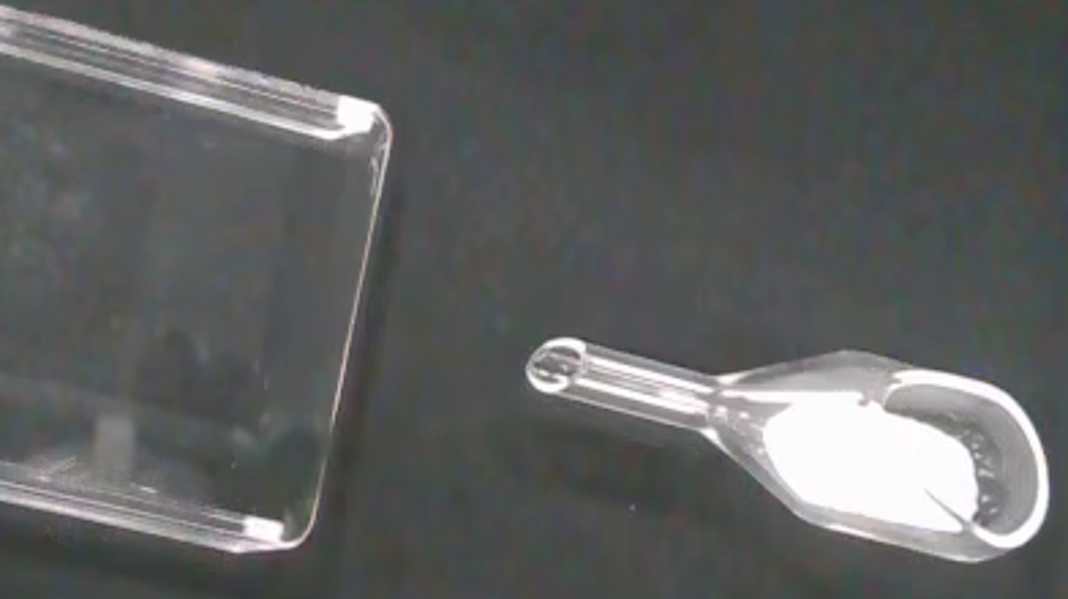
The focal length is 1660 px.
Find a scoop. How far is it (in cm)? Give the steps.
Position in the image: (884, 450)
Edge pixels: (531, 359), (1048, 492)
Span in pixels = √((1048 − 531)² + (492 − 359)²) = 534 px
True span ≈ 10.5 cm
Distance from the camera = focal length × true span / span in pixels = 1660 × 10.5 / 534 = 32.6 cm
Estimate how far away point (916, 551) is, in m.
0.339
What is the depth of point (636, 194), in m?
0.354
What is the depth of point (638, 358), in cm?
33.4
